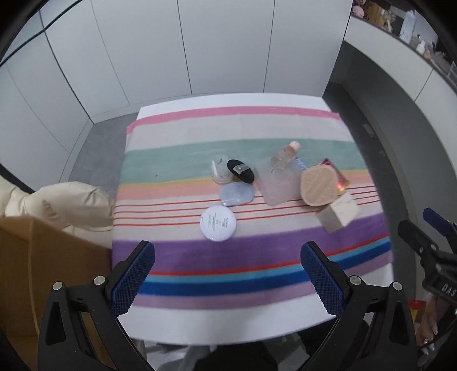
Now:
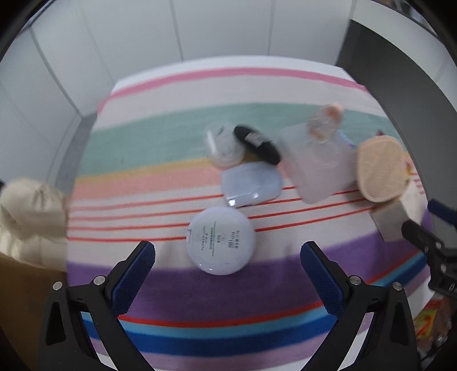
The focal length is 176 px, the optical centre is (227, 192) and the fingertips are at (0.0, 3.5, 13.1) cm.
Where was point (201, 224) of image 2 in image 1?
[208, 214]
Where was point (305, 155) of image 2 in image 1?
[268, 177]
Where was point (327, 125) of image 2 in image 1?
[284, 159]
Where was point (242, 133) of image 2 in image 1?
[231, 166]
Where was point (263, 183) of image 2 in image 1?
[242, 193]
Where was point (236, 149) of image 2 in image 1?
[229, 174]
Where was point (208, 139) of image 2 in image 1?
[213, 166]
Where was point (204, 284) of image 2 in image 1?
[208, 247]
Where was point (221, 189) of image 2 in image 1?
[219, 196]
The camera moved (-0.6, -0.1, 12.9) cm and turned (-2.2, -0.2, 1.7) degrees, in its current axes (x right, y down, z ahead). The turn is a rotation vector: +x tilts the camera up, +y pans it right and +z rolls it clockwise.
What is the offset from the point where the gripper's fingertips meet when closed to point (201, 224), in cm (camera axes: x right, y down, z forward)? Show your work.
Match in image 1: (208, 214)
Lens distortion: small
Corrected for the turn = (208, 214) rotated by (2.2, 0.2, -1.7) degrees = (209, 208)
Disparity in y = 208 - 224 = -16 px
Pixels from centre = 208 - 192 = 16 px
Depth = (focal length · move down - pixels from centre · move ahead) / disparity = (176 · (-0.1) - 16 · 12.9) / (-16) = (-17.6 - 206.4) / (-16) = -224 / (-16) = 14.0 cm
Right of the camera = (x - centre x) · depth / focal length = (201 - 227) · 14.0 / 176 = -2.1 cm
Down from the camera = (y - centre y) · depth / focal length = (224 - 192) · 14.0 / 176 = 2.5 cm
Offset = (right, down, depth) - fingertips = (-2.1, 2.5, 14.0) - (0.0, 3.5, 13.1) = (-2.1, -1.0, 0.9) cm
Between the fingers? maybe
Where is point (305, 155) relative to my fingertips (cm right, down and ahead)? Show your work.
Match in image 1: (268, 177)
Lens distortion: too large to triangulate
Depth by eye ≈ 15.4 cm
Right of the camera ≈ 7.5 cm
Down from the camera ≈ -3.6 cm
Offset = (right, down, depth) - fingertips = (7.5, -3.6, 15.4) - (0.0, 3.5, 13.1) = (7.5, -7.1, 2.3) cm
Between the fingers? no
